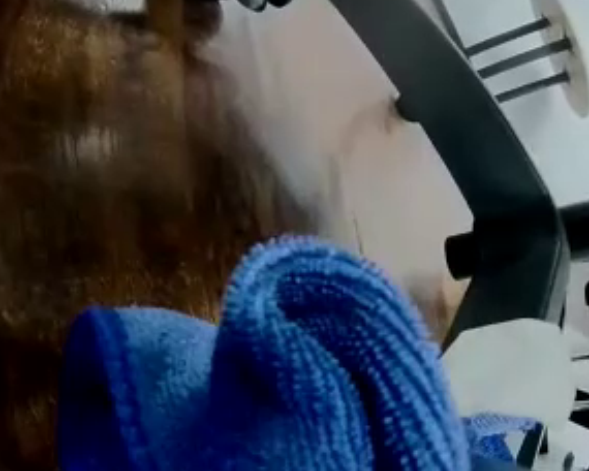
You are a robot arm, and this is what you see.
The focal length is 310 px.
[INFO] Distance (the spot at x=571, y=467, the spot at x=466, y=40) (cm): 339
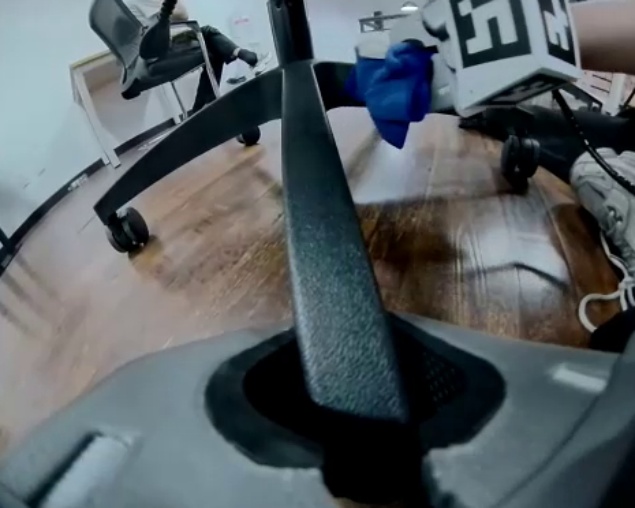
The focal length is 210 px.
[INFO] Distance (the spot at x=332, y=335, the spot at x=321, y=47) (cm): 393
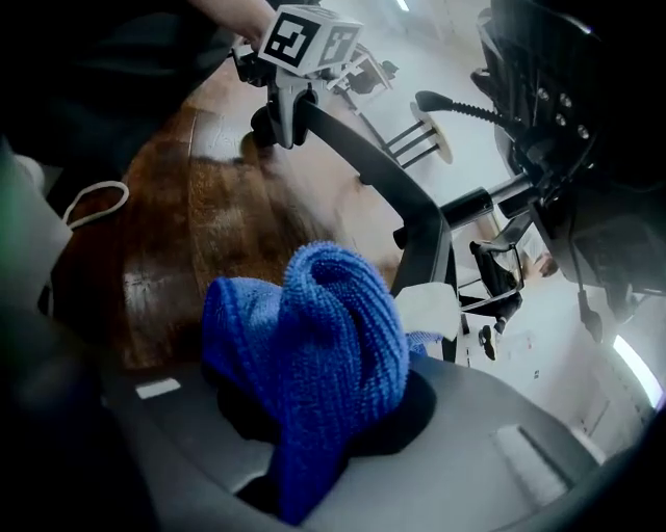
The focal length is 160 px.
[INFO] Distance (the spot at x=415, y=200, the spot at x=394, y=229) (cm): 40
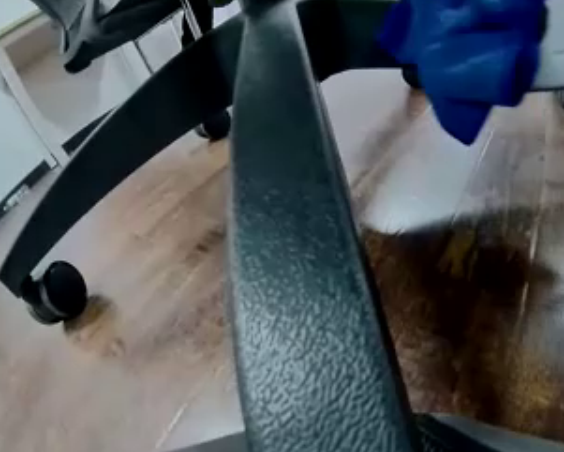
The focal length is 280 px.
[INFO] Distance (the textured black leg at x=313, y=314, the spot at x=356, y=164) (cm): 27
